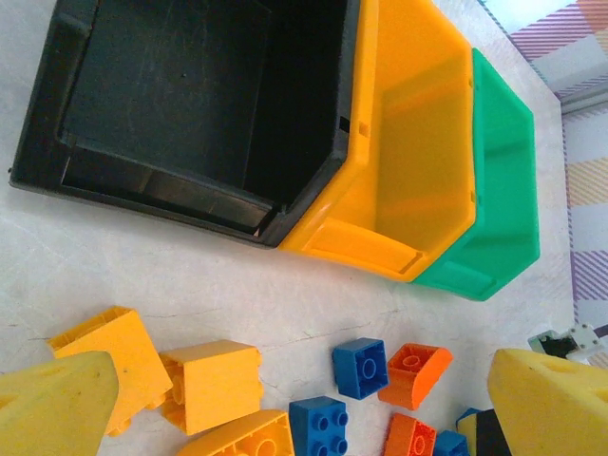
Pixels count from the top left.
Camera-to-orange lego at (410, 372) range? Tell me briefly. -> I'd say 274 millimetres.
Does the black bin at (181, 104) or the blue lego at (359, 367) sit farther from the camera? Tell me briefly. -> The blue lego is farther.
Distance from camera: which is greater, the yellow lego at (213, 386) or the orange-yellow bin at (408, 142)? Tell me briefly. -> It would be the orange-yellow bin.
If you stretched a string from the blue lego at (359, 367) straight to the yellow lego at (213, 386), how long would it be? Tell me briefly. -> Around 114 millimetres, point to point.
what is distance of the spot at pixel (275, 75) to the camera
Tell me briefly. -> I'd estimate 234 millimetres.
